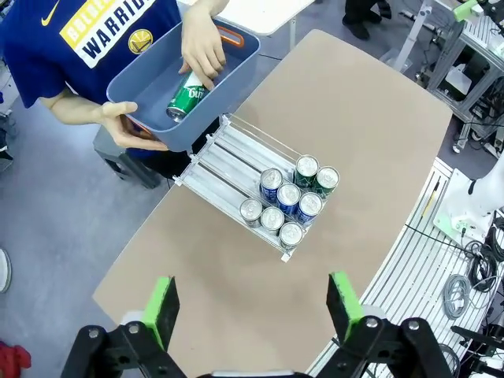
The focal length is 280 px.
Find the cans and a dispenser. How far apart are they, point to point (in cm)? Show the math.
Cans: pixel (289, 194), depth ~ 60.9 cm
Dispenser: pixel (229, 153), depth ~ 80.1 cm
Offset in the image plane ~ 18.5 cm
Depth offset = 80.1 - 60.9 = 19.2 cm
Total distance = sqrt(offset in the image plane**2 + depth offset**2) = sqrt(18.5**2 + 19.2**2) = 26.7 cm
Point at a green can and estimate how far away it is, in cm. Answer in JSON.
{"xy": [187, 94], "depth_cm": 50.6}
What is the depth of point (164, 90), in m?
0.551
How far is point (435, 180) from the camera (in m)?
0.876
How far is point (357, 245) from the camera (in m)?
0.707
